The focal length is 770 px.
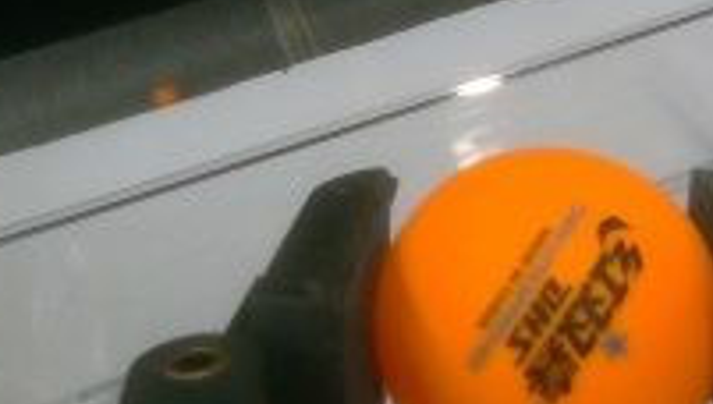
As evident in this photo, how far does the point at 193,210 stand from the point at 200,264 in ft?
0.07

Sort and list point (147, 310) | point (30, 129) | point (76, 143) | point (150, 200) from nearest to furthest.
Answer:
point (150, 200) → point (147, 310) → point (76, 143) → point (30, 129)

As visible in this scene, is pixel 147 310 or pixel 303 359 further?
pixel 147 310

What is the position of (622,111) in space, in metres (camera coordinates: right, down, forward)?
(0.080, -0.027, 0.224)

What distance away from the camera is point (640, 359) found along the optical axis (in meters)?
0.07

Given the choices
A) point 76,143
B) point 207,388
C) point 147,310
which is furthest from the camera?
point 76,143

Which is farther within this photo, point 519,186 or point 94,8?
point 94,8

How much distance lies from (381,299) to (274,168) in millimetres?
122

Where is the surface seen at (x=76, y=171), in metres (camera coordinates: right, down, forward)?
(-0.104, -0.012, 0.308)

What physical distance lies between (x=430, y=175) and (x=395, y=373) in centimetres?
14.4

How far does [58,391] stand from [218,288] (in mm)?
58

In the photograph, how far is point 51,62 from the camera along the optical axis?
4.484 ft

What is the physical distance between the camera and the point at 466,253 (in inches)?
3.04

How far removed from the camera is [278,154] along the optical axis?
0.647ft

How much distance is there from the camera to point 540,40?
31.4 centimetres

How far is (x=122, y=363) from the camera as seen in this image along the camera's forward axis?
0.25 m

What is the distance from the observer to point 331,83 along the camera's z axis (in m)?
0.32

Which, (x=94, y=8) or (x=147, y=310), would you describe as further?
(x=94, y=8)

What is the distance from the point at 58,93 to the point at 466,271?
52.96 inches

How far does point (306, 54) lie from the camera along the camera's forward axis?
1299 millimetres

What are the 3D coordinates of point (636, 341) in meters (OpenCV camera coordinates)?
(0.027, 0.014, 0.072)

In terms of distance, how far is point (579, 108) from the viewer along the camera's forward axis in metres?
0.22

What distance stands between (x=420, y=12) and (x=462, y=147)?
1166mm
